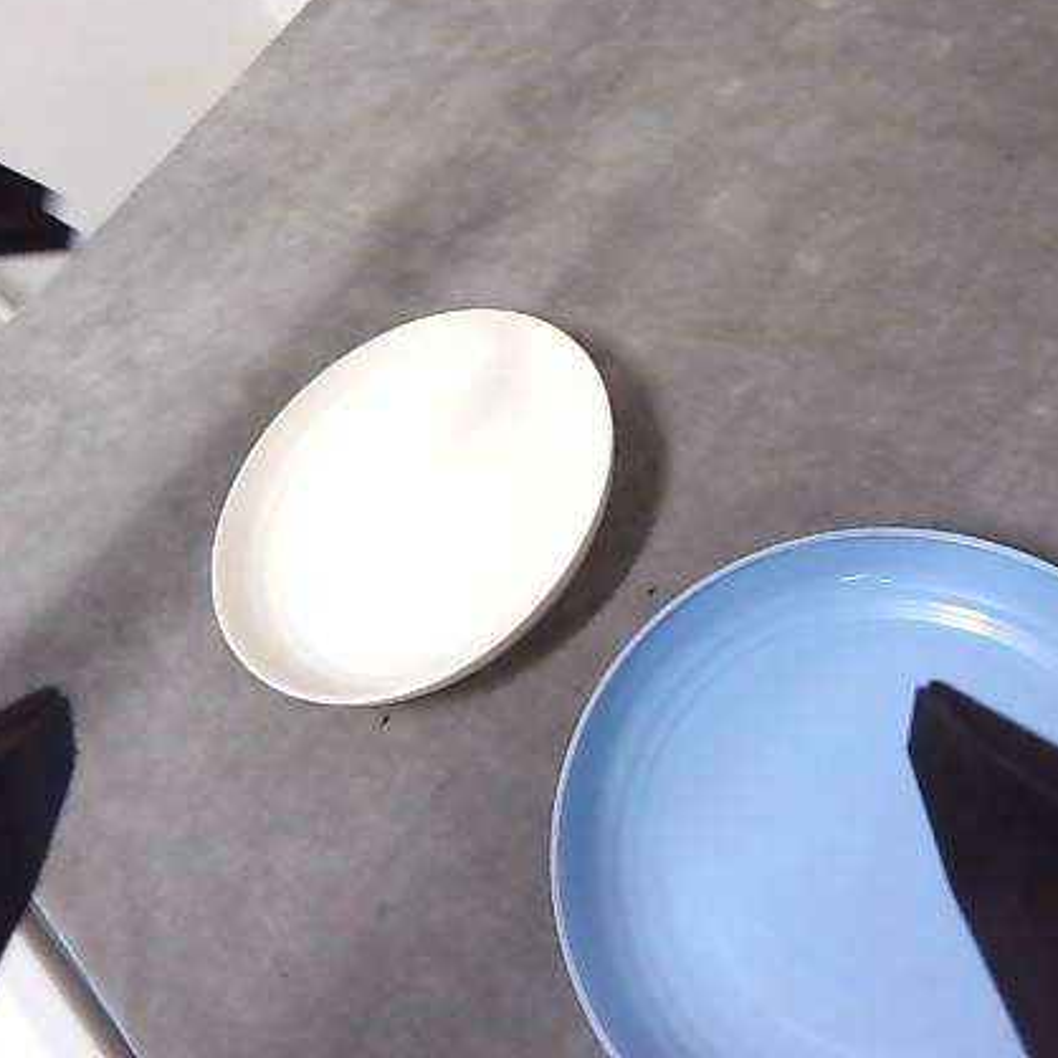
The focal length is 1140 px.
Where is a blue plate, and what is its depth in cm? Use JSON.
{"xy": [879, 780], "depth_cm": 36.0}
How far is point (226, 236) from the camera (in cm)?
73.0
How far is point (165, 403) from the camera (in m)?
0.659
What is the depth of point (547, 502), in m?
0.474
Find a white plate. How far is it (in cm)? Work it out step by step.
Location: (413, 499)
Opposite edges: (253, 672), (578, 346)
Apparent size = sqrt((578 - 253)^2 + (672 - 346)^2) = 460 px
Physical size: about 19.7 cm
Distance from the camera = focal length * physical size / apparent size = 1140 * 19.7 / 460 = 48.8 cm
